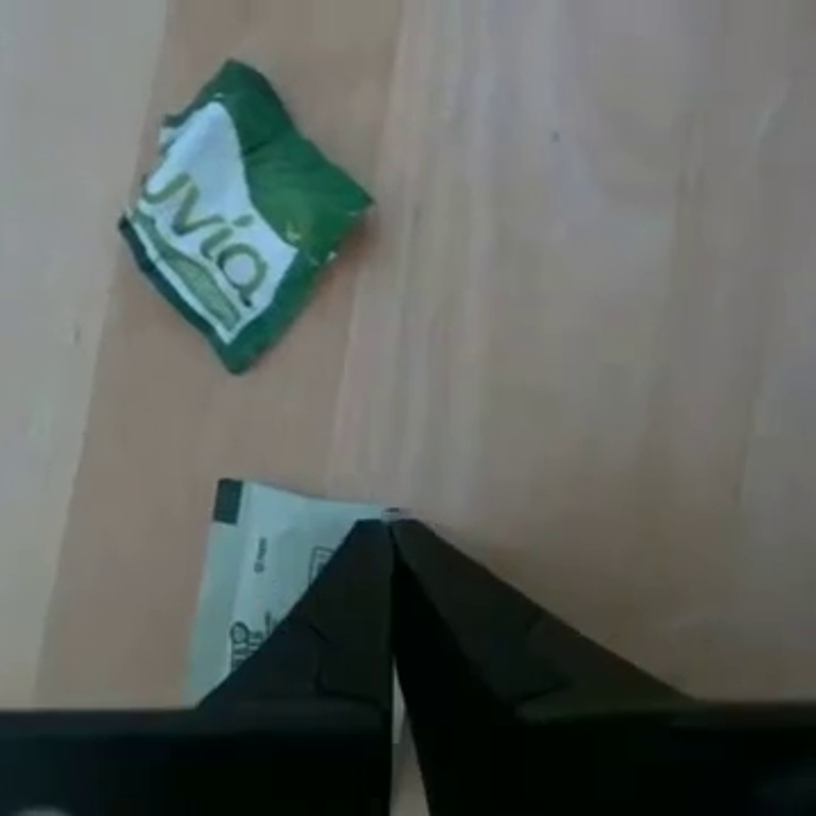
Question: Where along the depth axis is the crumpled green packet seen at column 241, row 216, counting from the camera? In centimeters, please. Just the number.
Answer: 11.3

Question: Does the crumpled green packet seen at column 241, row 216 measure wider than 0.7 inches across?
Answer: Yes.

